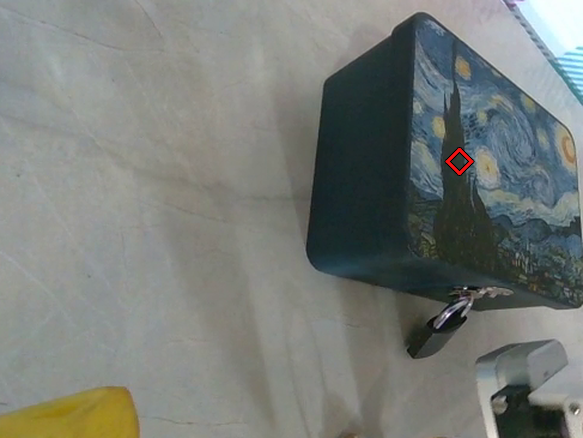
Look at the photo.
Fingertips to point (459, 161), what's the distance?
16.6 centimetres
